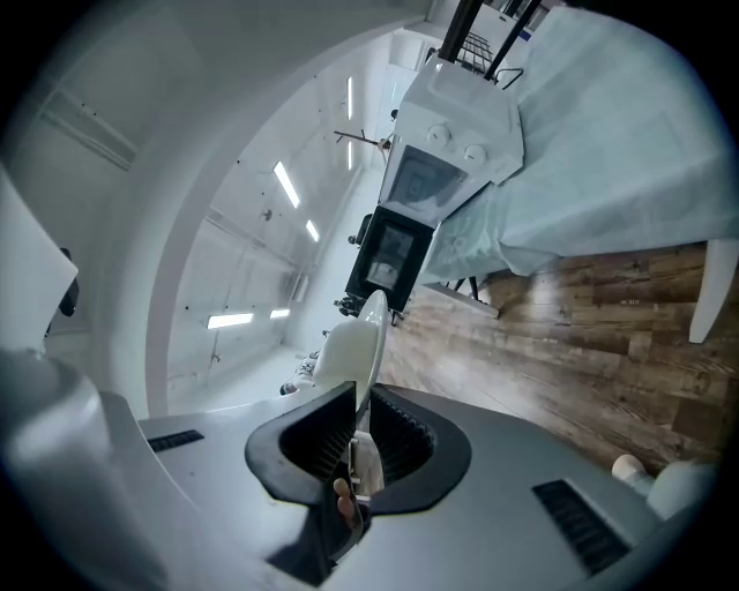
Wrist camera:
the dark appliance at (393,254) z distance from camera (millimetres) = 648
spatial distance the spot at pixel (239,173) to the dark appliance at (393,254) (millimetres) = 3504
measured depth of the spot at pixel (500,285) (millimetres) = 1122
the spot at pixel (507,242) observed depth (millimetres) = 255
